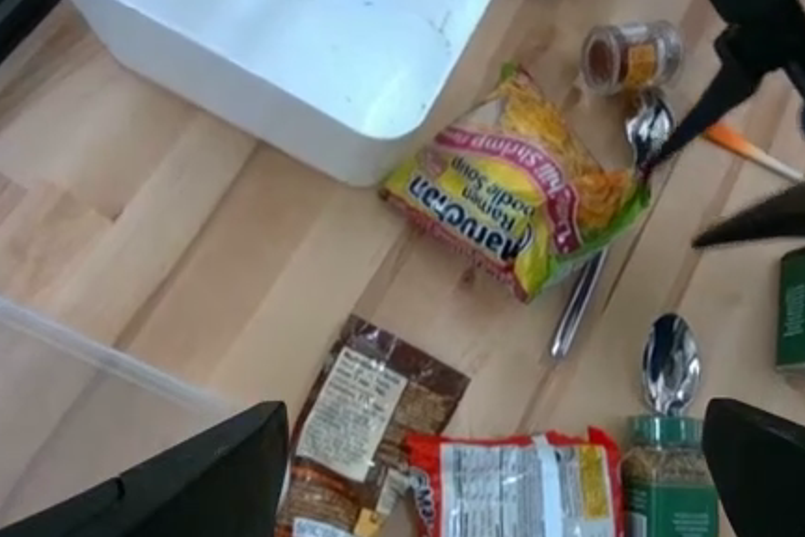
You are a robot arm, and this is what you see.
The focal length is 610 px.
Q1. The brown packet @ 354,435, left of the hand or right of it? Use a full sentence.
A1. Compared with the jaws, the brown packet @ 354,435 is off to the left.

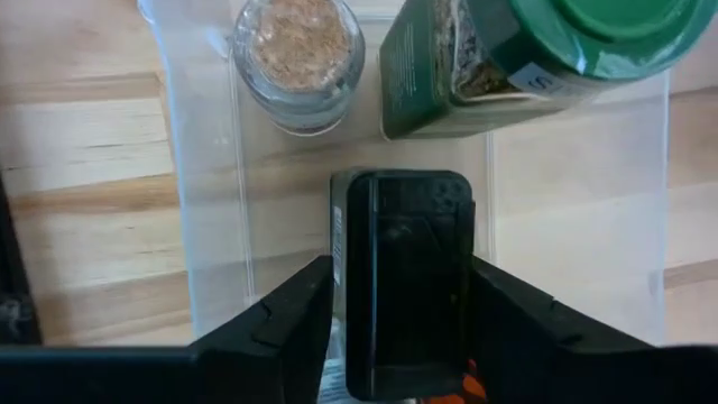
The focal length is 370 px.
Q2. The green-lidded jar @ 505,56, left of the hand or right of it? Use a full sentence.
A2. Compared with the jaws, the green-lidded jar @ 505,56 is off to the right.

